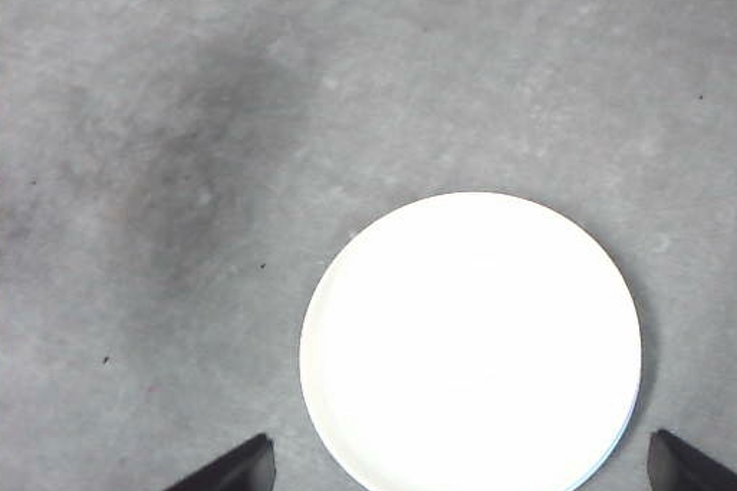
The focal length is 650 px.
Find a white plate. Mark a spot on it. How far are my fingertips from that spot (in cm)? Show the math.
Where the fingertips would meet: at (466, 453), depth ≈ 12.3 cm
White plate: at (470, 342), depth ≈ 41.3 cm
Ahead = object depth - fingertip depth = 41.3 - 12.3 = 29.0 cm
Right of the fingertips ≈ 0.5 cm
Down from the fingertips ≈ -0.1 cm
Distance = √(ahead² + right² + down²) = √(29.0² + 0.5² + (-0.1)²) = 29.0 cm
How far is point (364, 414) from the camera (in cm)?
40.3
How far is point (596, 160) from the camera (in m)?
0.462
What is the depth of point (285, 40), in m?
0.547
